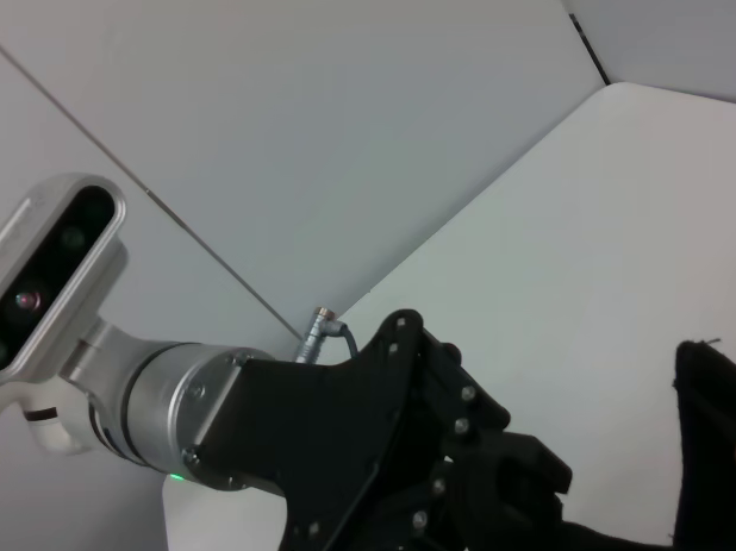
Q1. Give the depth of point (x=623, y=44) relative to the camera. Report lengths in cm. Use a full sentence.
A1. Point (x=623, y=44) has a depth from the camera of 65.4 centimetres.

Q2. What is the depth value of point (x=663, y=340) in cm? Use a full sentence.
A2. The depth at point (x=663, y=340) is 45.5 centimetres.

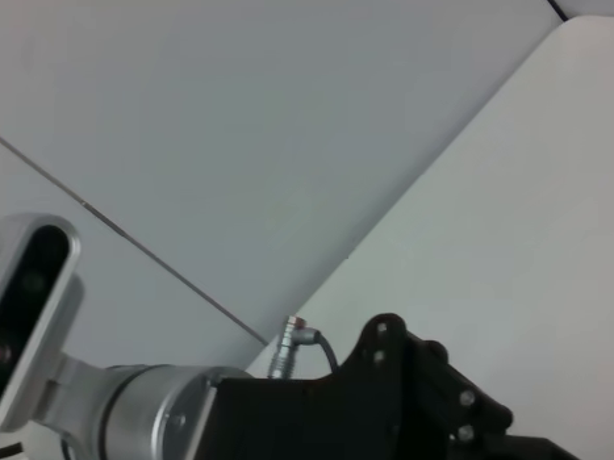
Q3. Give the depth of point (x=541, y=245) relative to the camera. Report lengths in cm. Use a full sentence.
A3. Point (x=541, y=245) has a depth from the camera of 55.6 centimetres.

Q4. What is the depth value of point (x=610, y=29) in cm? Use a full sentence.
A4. The depth at point (x=610, y=29) is 66.6 centimetres.

